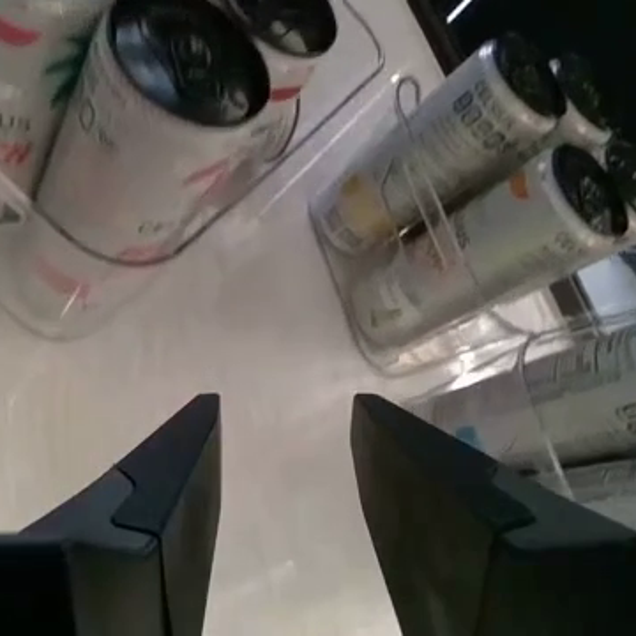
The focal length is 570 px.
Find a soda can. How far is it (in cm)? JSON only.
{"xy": [624, 396], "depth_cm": 26.6}
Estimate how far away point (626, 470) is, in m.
0.28
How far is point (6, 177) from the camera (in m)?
0.22
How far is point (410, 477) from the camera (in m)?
0.08
